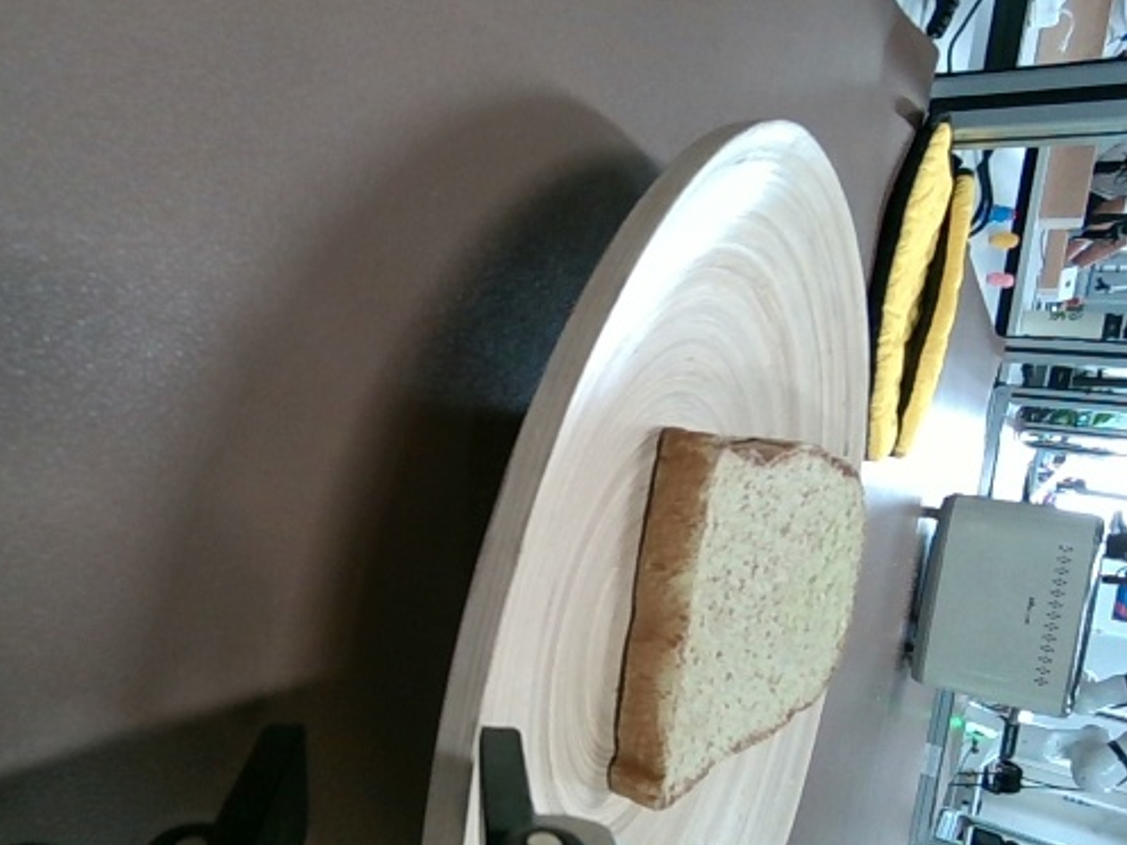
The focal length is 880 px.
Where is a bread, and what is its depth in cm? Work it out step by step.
Pixel: (746, 605)
Opposite edges: (716, 763), (766, 442)
Size in pixels = √((766 − 716)² + (763 − 442)²) = 325 px
Actual size ≈ 11.0 cm
Distance = focal length × actual size / size in pixels = 880 × 11.0 / 325 = 29.8 cm
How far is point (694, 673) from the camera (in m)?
0.278
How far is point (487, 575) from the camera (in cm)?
14.5
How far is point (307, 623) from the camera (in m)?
0.174
